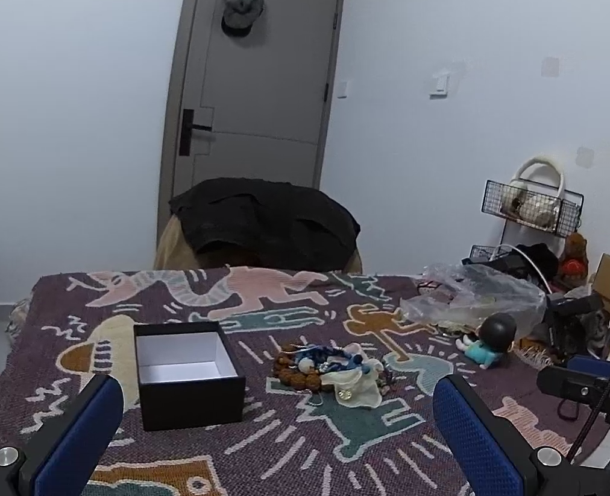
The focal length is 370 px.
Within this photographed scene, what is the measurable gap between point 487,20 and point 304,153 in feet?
4.110

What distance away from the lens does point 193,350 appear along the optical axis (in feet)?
1.412

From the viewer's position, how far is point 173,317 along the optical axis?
1.776 ft

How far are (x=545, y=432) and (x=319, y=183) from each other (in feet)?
6.144

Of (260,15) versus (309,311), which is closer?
(309,311)

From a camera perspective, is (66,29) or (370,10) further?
(370,10)

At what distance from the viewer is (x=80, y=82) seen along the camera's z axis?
4.612 ft

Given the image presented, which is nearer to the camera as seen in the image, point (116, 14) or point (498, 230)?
point (498, 230)

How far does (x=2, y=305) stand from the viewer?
1494 millimetres

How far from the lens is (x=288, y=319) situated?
601 mm

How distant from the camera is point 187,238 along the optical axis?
828 millimetres

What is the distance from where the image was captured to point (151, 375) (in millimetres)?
393

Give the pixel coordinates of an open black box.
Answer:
(185, 373)

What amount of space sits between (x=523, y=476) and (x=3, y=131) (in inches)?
79.37

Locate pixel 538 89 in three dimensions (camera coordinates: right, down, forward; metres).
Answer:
(0.722, -0.491, 0.899)

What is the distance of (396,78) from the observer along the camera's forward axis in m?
1.502

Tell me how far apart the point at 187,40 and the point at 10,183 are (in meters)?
1.125

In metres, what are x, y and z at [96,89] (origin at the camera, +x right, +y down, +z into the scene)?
(-0.976, -0.775, 1.455)
